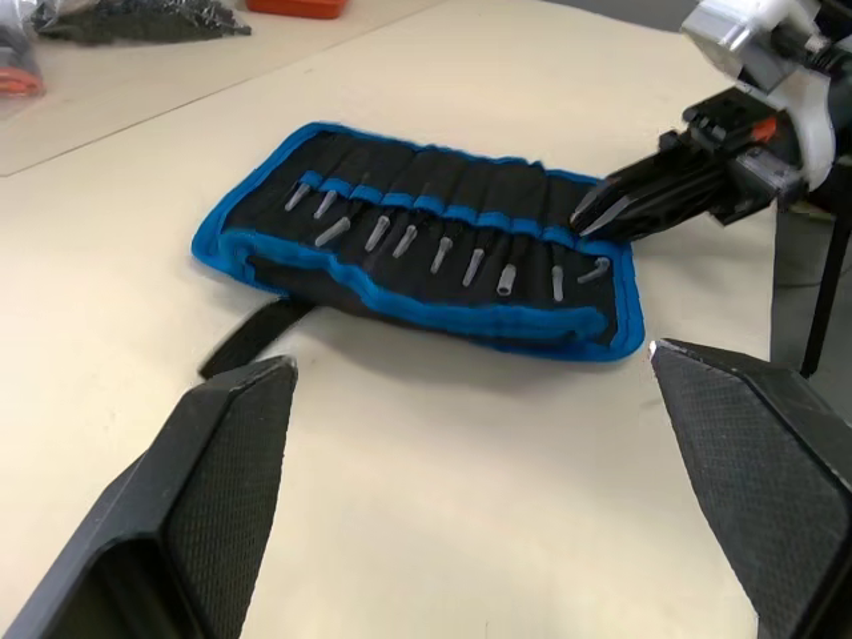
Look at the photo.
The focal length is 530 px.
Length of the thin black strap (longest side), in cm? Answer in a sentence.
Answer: The span of the thin black strap along its longest direction is 5 cm.
